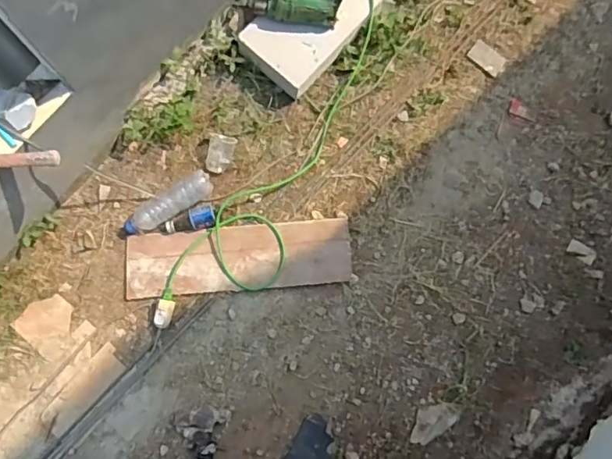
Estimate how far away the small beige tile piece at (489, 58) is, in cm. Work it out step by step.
Endpoints: (472, 46), (503, 71)
Real size ≈ 10.4 cm
Size in pixels = √((503 − 472)² + (71 − 46)²) = 40 px
Focal length ≈ 550 px
Distance = focal length × real size / size in pixels = 550 × 10.4 / 40 = 143.0 cm
